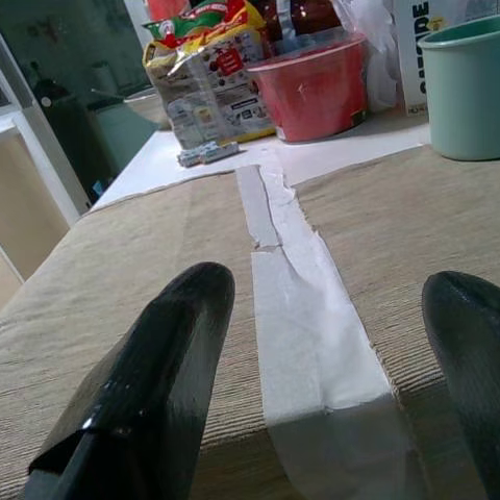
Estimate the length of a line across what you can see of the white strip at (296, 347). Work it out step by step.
True span ≈ 4.5 cm
Endpoints: (258, 363), (361, 322)
Span in pixels = √((361 − 258)² + (363 − 322)²) = 111 px
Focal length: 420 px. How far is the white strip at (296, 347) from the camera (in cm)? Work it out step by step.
Distance from the camera = focal length × true span ÷ span in pixels = 420 × 4.5 ÷ 111 = 17.0 cm
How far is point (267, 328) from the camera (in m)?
0.184
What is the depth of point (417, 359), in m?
0.146
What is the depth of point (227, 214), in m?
0.314
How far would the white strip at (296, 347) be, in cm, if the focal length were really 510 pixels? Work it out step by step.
Distance from the camera = focal length × true span ÷ span in pixels = 510 × 4.5 ÷ 111 = 20.7 cm
